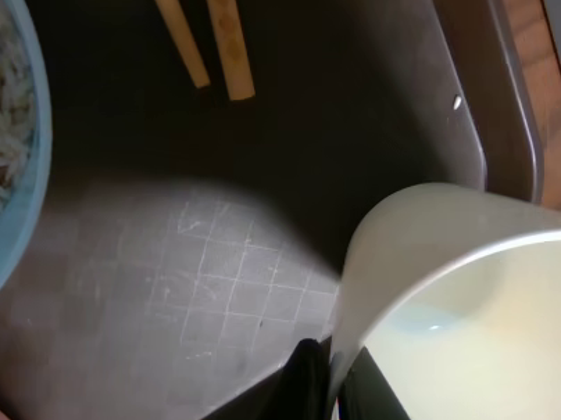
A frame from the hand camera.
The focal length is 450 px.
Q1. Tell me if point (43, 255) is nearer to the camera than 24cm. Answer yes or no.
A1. Yes.

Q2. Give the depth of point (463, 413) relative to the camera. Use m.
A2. About 0.131m from the camera.

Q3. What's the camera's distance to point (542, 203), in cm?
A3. About 17.5cm from the camera.

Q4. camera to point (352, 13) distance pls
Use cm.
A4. 13.4cm.

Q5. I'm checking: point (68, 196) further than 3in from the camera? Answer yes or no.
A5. Yes.

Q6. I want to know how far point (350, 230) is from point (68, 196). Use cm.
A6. Close to 8.8cm.

